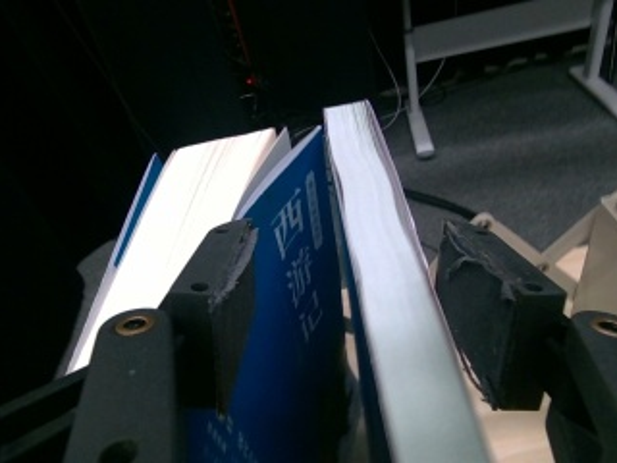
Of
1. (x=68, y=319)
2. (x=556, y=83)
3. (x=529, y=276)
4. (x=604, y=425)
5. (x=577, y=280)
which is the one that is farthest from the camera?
(x=556, y=83)

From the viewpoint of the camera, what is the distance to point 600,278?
24.2 cm

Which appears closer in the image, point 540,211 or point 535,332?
point 535,332

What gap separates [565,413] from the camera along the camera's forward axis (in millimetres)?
67

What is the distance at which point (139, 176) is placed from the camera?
4.570ft

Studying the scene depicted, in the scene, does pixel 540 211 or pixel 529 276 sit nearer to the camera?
pixel 529 276

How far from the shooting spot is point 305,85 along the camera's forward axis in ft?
6.101

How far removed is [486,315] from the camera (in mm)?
79

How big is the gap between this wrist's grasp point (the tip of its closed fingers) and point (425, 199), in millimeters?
1424

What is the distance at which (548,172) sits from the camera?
4.651 ft

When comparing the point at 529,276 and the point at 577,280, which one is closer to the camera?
the point at 529,276

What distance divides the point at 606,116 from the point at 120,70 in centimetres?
174.5

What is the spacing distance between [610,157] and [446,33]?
793 mm

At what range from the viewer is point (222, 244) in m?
0.088

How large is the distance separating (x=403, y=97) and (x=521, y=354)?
209.0 cm

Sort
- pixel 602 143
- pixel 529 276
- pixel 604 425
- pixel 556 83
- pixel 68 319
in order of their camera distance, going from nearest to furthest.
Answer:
pixel 604 425 → pixel 529 276 → pixel 68 319 → pixel 602 143 → pixel 556 83

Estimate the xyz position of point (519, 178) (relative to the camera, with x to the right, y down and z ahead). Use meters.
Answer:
(0.728, -0.183, 1.433)

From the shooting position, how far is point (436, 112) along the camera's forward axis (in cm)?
191.3

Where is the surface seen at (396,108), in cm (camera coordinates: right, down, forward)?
(41.5, -58.1, 198.0)

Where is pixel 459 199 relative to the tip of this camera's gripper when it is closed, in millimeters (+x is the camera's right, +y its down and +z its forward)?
(507, -116, 1313)

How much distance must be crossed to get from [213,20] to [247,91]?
0.549m

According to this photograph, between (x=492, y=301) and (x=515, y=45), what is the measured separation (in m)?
2.339

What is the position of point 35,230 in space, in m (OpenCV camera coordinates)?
(-0.755, -0.003, 1.155)

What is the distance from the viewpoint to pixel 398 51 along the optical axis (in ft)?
6.180

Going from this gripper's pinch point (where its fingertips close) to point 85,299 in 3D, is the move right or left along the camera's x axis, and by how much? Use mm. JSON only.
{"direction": "left", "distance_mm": 716}

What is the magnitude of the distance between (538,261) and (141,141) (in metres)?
1.298

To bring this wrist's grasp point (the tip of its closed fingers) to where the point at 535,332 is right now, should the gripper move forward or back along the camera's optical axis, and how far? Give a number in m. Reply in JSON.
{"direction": "back", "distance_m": 0.042}
